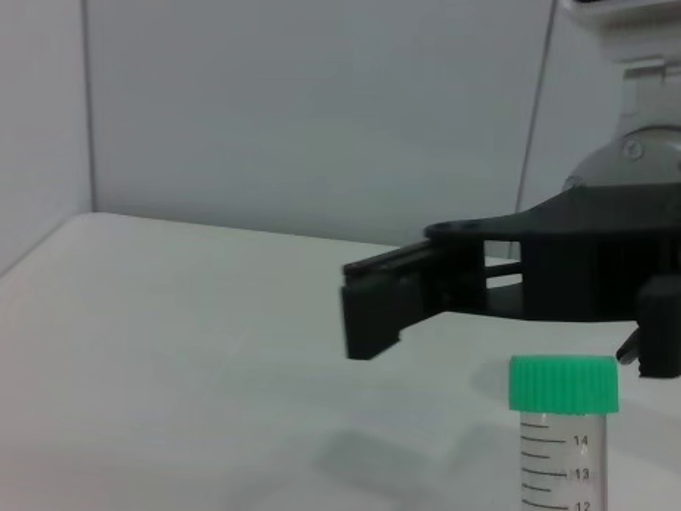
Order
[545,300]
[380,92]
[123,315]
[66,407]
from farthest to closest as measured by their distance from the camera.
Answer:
[380,92] → [123,315] → [66,407] → [545,300]

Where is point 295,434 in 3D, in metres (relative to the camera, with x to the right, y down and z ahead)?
(-0.027, 0.105, 0.521)

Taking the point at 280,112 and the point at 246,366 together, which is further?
the point at 280,112

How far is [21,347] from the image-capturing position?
1.911ft

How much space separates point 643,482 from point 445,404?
0.409 ft

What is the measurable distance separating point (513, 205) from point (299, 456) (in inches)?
14.26

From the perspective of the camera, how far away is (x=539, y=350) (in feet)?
2.091

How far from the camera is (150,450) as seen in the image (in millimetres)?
496

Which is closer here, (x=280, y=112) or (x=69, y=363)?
(x=69, y=363)

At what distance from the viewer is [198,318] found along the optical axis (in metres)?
0.641

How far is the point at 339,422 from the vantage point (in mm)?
536

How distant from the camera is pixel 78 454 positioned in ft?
1.595

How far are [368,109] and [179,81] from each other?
16.1 cm

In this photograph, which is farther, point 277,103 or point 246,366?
point 277,103

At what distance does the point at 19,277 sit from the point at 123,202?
0.529 ft

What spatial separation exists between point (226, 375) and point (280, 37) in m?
0.304

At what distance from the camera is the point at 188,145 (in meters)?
0.786

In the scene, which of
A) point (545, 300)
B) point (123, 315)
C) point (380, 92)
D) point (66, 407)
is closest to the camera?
point (545, 300)

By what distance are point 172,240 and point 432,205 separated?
0.228m

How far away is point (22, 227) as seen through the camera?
696 millimetres

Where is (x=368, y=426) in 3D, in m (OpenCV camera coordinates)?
(0.017, 0.103, 0.533)

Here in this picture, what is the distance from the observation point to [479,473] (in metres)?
0.501

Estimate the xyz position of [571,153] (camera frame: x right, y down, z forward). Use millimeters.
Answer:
(193, -85, 752)
